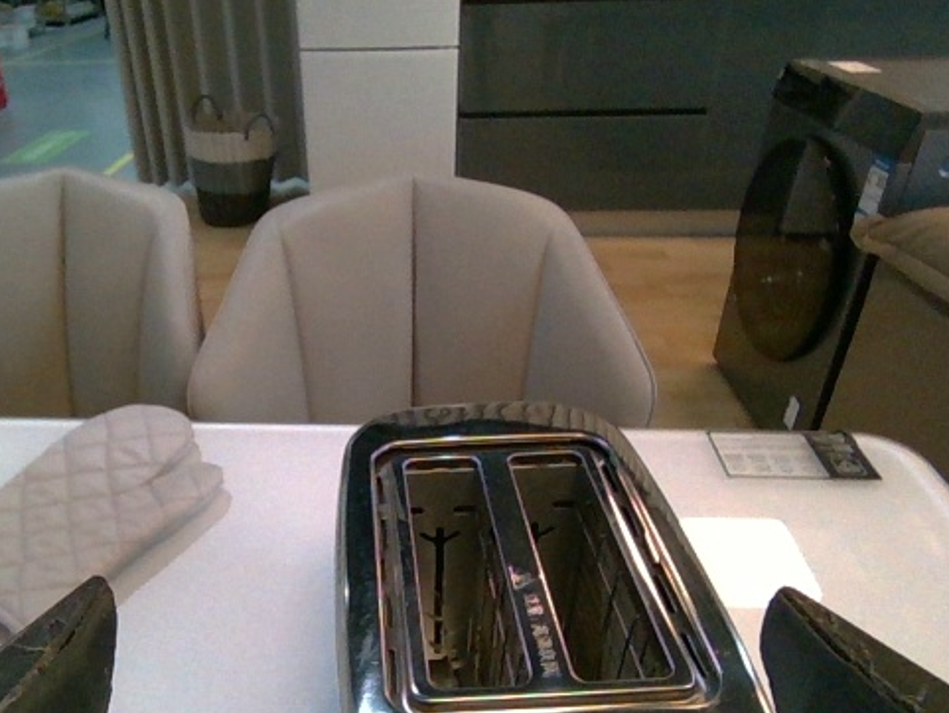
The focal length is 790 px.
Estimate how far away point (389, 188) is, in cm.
89.9
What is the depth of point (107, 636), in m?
0.097
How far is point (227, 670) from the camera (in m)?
0.532
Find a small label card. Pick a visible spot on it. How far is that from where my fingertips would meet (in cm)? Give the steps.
Where the fingertips would meet: pixel (434, 610), depth: about 10.0 cm
Small label card: pixel (817, 455), depth: about 72.6 cm
Ahead = object depth - fingertip depth = 72.6 - 10.0 = 62.6 cm
Right of the fingertips: about 40.6 cm
Down from the fingertips: about -0.2 cm
Straight-line distance = sqrt(ahead^2 + right^2 + down^2) = sqrt(62.6^2 + 40.6^2 + (-0.2)^2) = 74.6 cm
